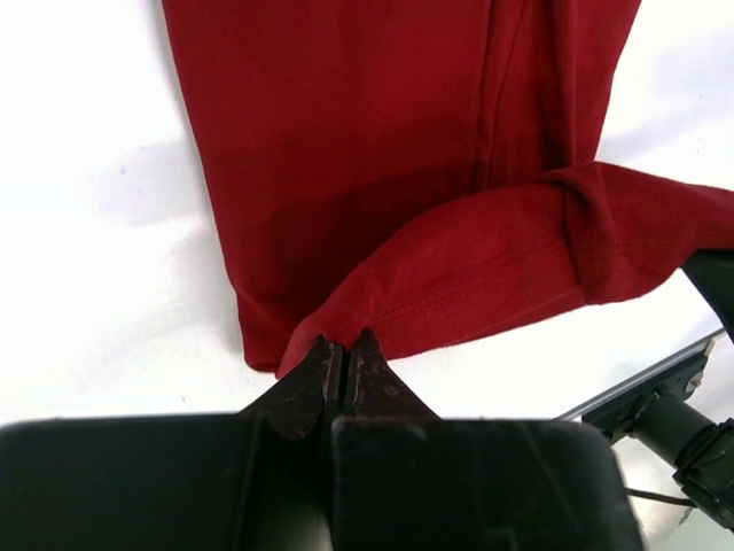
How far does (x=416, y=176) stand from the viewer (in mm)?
222

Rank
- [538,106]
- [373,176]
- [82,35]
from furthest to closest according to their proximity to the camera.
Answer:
[538,106] → [373,176] → [82,35]

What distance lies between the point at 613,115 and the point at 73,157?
28.4 cm

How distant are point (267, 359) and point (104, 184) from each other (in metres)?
0.107

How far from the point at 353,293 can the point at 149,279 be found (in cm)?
10.4

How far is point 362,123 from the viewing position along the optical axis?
0.195 metres

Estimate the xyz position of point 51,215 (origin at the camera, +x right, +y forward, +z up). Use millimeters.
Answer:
(-117, 162, 24)

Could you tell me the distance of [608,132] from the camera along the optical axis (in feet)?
0.906

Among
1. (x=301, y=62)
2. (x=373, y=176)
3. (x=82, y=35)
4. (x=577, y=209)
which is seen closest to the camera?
(x=82, y=35)

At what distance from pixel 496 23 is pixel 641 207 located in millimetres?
103

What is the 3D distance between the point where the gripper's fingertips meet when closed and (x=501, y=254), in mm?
72

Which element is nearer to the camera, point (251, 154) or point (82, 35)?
point (82, 35)

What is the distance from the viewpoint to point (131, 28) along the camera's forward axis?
148 mm

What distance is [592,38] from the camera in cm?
22.5

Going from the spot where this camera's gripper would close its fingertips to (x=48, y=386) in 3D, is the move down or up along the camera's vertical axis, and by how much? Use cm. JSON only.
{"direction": "down", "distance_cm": 2.9}

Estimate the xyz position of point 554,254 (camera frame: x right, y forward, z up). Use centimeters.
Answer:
(7.8, 19.0, 1.2)

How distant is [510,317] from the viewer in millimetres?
190

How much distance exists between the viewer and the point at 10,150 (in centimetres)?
14.8

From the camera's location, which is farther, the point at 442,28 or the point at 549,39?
the point at 549,39

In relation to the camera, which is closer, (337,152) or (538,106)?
(337,152)

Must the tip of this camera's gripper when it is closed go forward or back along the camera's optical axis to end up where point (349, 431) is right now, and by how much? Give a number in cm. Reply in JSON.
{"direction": "back", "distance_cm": 11.5}

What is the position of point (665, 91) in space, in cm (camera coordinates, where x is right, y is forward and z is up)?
(18.8, 28.2, 12.1)

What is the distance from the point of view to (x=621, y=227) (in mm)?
191

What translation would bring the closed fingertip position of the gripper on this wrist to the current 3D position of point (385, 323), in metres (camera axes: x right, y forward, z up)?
(0.011, 0.009, 0.002)

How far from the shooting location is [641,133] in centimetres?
29.1

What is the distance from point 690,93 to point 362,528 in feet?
1.212

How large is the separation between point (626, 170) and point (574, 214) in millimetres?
34
